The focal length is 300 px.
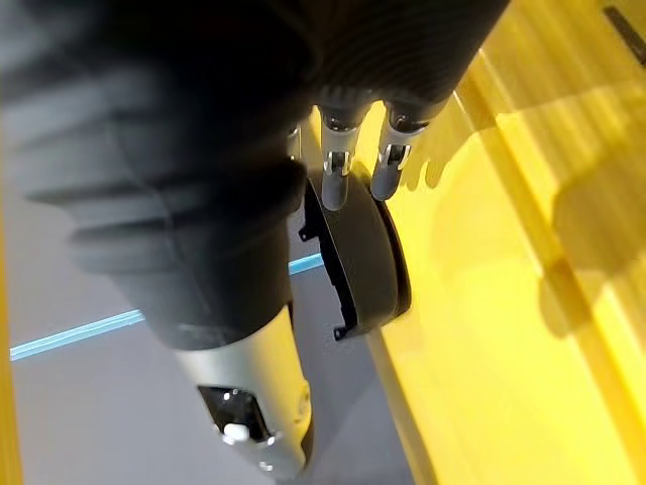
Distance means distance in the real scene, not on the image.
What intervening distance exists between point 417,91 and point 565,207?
11.8cm

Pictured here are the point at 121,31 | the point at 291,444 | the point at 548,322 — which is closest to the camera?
the point at 121,31

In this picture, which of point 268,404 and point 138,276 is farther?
point 268,404

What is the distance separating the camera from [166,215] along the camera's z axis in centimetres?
6.0

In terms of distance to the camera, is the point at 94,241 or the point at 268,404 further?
the point at 268,404

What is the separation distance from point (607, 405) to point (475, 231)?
108mm

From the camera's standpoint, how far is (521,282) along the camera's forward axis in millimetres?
173

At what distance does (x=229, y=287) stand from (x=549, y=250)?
163 mm

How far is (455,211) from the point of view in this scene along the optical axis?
20.5 centimetres

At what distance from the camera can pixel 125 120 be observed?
0.049m

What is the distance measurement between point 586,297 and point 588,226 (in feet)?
0.114

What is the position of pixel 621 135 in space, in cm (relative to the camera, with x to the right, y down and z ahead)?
(13.3, -5.1, 12.9)

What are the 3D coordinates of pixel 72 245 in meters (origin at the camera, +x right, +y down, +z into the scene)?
(-0.052, -0.002, 0.066)

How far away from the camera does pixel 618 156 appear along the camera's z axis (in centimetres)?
13.0

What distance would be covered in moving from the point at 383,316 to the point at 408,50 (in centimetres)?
26.4

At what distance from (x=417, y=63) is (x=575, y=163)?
11.9cm

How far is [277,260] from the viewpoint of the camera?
82 millimetres

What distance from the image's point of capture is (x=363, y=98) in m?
0.080

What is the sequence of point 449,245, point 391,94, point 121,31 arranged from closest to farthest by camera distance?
point 121,31 < point 391,94 < point 449,245

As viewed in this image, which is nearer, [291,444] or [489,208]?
[291,444]

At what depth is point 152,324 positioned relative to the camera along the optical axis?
0.086 metres

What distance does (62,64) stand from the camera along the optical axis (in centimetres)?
4.2

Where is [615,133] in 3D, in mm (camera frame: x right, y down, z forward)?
(131, -53, 131)
